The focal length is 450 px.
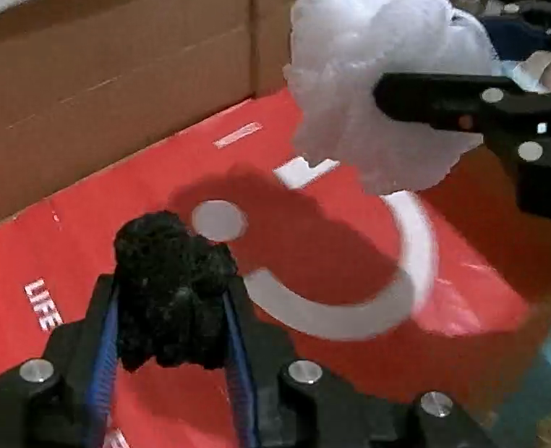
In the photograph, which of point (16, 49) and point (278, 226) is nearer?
point (16, 49)

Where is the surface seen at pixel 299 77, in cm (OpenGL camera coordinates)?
(1.1, 5.7, -16.8)

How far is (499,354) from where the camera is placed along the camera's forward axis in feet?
0.740

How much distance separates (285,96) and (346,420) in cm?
28.6

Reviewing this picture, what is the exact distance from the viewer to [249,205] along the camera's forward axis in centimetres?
26.8

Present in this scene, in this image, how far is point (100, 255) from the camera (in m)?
0.237

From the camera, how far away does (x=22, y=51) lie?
0.187 meters

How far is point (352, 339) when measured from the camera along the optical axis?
0.227m

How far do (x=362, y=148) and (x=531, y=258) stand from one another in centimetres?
17.9

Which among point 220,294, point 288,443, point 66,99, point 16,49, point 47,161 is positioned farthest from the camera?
point 47,161

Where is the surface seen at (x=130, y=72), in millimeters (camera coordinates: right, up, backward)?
(-85, 91, -245)

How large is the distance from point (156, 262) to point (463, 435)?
78 millimetres

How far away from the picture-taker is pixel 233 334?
0.098 m

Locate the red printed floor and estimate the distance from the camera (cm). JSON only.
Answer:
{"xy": [312, 253], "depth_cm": 25.4}

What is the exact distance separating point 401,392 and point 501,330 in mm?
76

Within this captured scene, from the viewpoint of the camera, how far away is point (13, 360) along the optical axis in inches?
7.62

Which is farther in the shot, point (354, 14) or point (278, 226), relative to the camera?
point (278, 226)

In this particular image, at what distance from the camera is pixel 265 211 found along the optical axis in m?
0.267

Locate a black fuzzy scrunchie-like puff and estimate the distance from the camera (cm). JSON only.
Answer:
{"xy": [171, 304], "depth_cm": 10.0}
